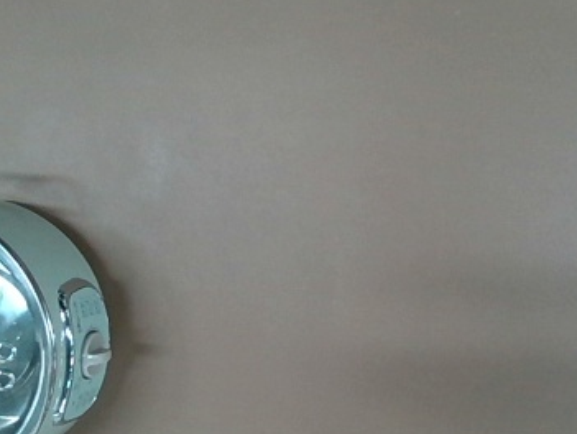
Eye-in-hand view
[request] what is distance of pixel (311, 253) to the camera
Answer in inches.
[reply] approximately 24.0in
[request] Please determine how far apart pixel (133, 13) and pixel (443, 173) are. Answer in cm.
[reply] approximately 32.8cm
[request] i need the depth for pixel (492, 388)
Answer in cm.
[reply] approximately 59.7cm
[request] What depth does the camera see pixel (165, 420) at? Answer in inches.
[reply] approximately 24.3in
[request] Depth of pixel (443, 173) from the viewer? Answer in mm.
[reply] approximately 603mm
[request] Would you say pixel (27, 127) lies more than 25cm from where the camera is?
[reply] yes
